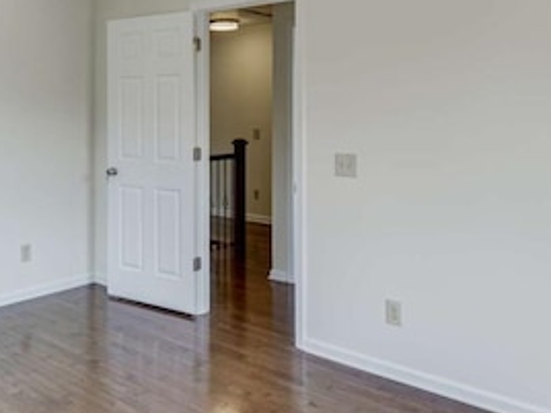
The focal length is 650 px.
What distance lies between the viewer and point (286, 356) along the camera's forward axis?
3983 millimetres

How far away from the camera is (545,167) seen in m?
3.18

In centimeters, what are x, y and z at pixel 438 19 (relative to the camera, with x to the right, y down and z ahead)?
(80, -95, 337)

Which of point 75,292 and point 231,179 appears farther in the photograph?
point 231,179

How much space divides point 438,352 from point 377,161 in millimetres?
1000

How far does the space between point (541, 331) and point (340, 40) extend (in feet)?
5.68

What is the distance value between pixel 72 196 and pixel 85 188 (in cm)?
14

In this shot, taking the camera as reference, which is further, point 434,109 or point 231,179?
point 231,179

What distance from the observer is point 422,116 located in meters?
3.48

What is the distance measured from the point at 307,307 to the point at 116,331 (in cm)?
123

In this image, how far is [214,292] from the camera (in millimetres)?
5209

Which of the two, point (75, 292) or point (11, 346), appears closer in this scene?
point (11, 346)

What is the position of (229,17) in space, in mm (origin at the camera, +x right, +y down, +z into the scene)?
(-492, -2039, 6838)

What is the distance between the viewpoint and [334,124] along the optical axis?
3.78 meters

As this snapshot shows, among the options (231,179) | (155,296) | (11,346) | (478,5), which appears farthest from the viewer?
(231,179)

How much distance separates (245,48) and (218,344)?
4.93 meters

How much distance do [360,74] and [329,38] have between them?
0.29m

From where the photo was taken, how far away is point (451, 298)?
3.52m

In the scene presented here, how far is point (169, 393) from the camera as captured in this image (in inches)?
133

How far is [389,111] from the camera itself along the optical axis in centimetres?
359

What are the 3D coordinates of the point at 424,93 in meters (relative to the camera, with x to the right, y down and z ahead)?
(0.74, -0.59, 3.46)

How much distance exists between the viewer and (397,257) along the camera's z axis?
144 inches

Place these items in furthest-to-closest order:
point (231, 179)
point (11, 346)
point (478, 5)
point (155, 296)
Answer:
point (231, 179) > point (155, 296) > point (11, 346) > point (478, 5)
